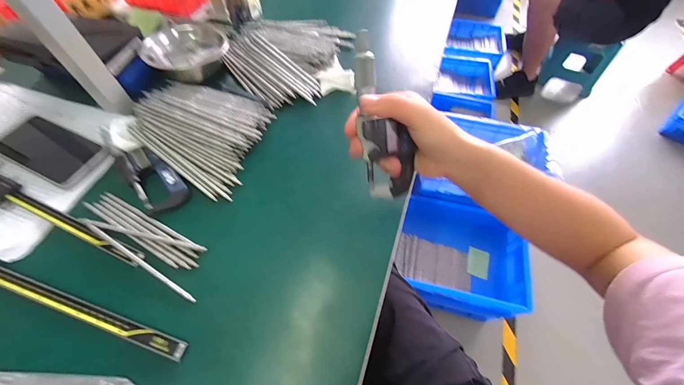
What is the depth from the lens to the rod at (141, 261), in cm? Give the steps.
Edges: (81, 218), (195, 302)
True span across the line of sight ≈ 16.0 cm
Span in the image = sqrt((195 - 81)^2 + (302 - 218)^2) = 142 px
Focal length ≈ 290 px
Distance from the camera = focal length * true span / span in the image = 290 * 16.0 / 142 = 32.7 cm
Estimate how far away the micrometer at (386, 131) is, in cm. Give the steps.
Edges: (363, 29), (398, 196)
True span across the line of sight ≈ 16.0 cm
Span in the image = sqrt((398 - 363)^2 + (196 - 29)^2) = 171 px
Distance from the camera = focal length * true span / span in the image = 290 * 16.0 / 171 = 27.1 cm
